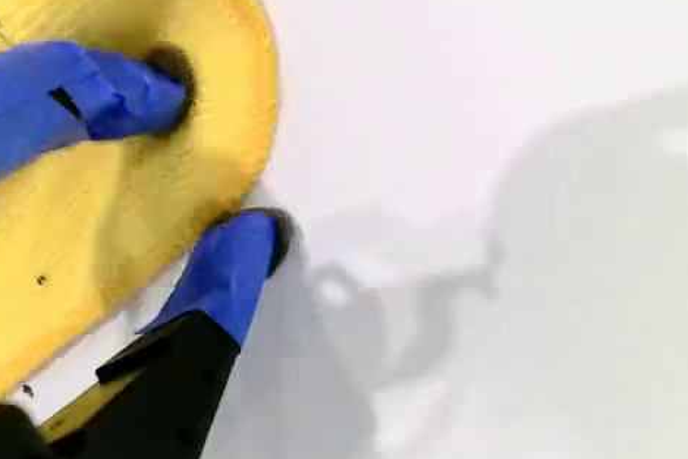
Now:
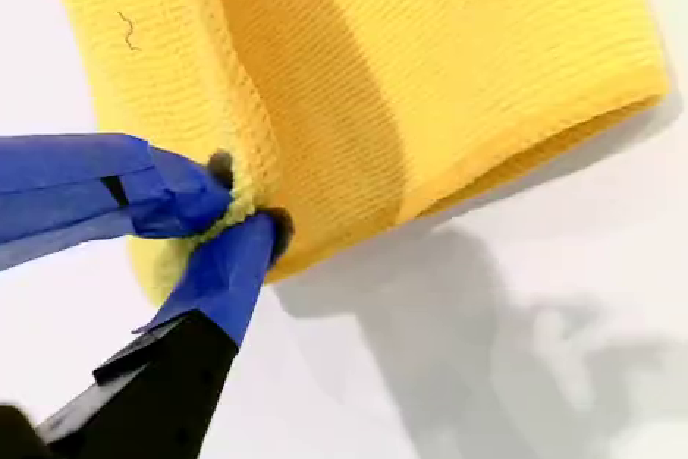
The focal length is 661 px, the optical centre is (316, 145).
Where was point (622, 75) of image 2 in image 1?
out of view
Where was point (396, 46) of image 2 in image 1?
out of view
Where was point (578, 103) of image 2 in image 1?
out of view
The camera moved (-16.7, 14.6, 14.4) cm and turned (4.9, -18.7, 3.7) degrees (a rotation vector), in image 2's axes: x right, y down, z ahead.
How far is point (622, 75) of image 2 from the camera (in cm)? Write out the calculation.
In image 1: out of view, so can't triangulate
Depth by eye ≈ 12.6 cm
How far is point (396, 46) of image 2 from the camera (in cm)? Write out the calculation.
In image 1: out of view, so can't triangulate
Depth by eye ≈ 15.3 cm
